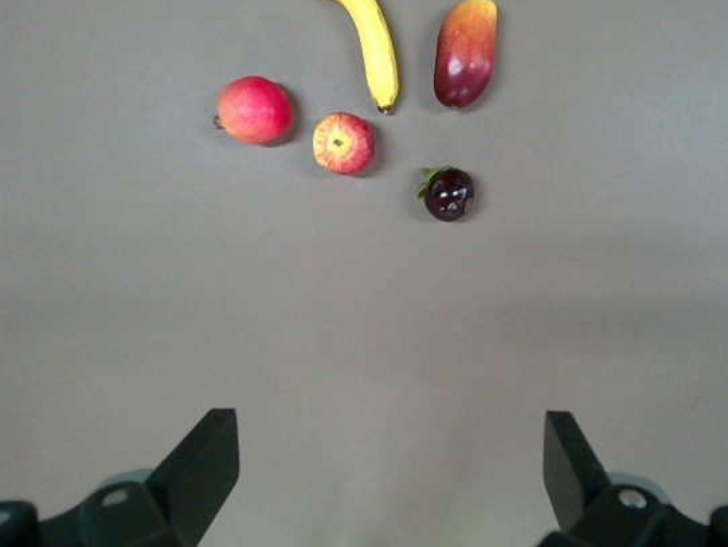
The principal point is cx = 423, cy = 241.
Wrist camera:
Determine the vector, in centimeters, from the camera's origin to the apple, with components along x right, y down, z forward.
(-8.5, -10.9, 57.1)

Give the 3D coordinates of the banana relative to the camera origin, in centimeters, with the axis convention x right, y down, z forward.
(-6.8, -23.8, 57.6)

